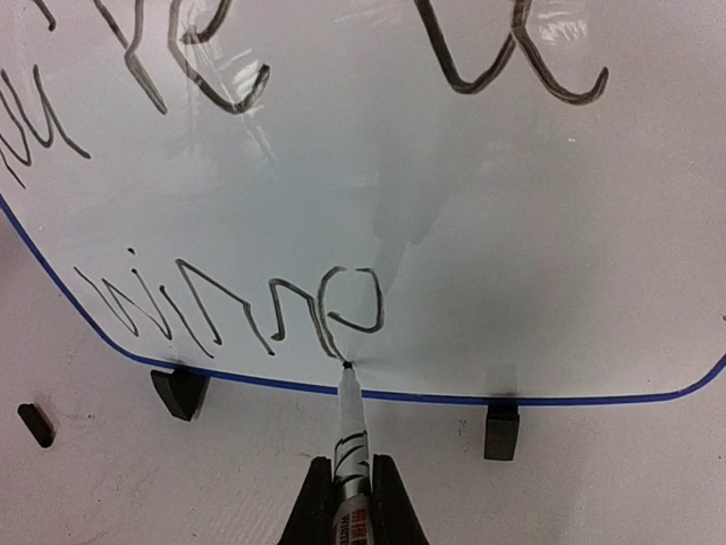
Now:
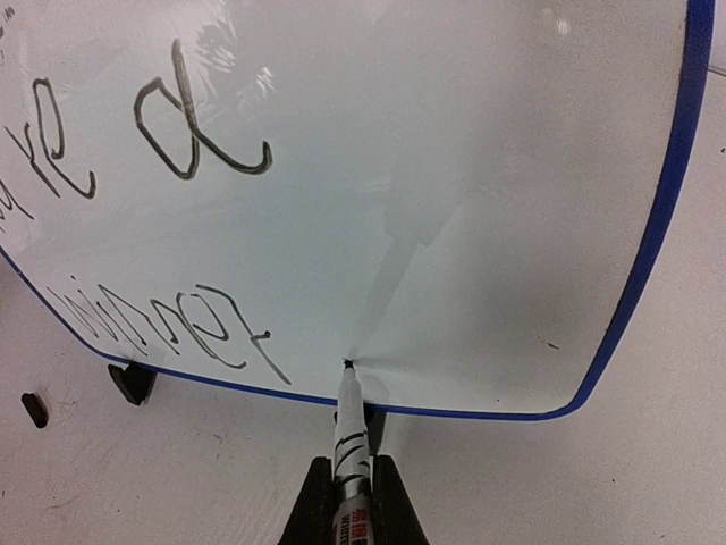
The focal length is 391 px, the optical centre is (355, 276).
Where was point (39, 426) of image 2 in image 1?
[43, 445]
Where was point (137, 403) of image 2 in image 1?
[187, 418]
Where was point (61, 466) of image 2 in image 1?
[78, 495]
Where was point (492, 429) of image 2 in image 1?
[621, 418]
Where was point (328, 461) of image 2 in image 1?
on the gripper
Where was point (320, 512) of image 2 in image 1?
on the gripper
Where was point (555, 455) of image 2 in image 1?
[676, 439]
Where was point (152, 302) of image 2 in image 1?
[268, 283]
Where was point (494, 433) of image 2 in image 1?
[622, 422]
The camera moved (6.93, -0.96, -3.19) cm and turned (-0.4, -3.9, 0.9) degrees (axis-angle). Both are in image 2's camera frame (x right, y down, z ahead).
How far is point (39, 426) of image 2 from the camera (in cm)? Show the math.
In image 1: (43, 445)
Lens distortion: too large to triangulate
Estimated depth ≈ 23.8 cm
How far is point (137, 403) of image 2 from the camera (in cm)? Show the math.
In image 1: (187, 418)
Lens distortion: too large to triangulate
Estimated depth ≈ 22.0 cm
